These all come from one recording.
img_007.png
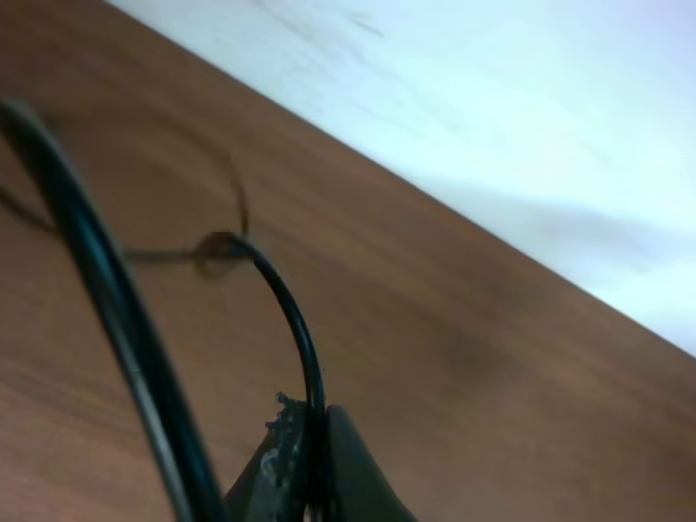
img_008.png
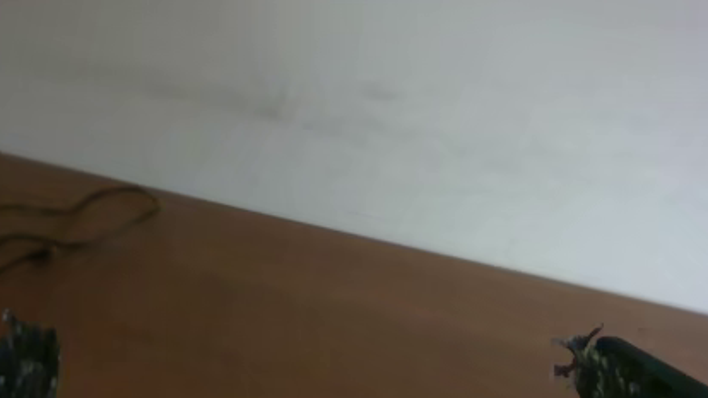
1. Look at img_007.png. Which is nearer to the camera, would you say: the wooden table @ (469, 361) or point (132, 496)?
Measured from the camera, the closer of the wooden table @ (469, 361) and point (132, 496) is point (132, 496).
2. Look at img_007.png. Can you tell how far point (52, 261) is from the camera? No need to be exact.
By my estimate, point (52, 261) is 18 inches from the camera.
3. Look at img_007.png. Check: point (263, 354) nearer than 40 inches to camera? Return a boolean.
true
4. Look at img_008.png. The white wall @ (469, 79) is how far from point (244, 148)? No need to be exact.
The distance from point (244, 148) to the white wall @ (469, 79) is 11 inches.
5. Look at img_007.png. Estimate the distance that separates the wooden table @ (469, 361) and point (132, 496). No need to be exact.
The Euclidean distance from the wooden table @ (469, 361) to point (132, 496) measures 16 inches.
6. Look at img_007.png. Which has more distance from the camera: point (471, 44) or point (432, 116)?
Between point (432, 116) and point (471, 44), the more distant from the lens is point (432, 116).
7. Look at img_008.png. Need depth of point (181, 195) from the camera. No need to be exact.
In camera coordinates, point (181, 195) has a depth of 26 inches.
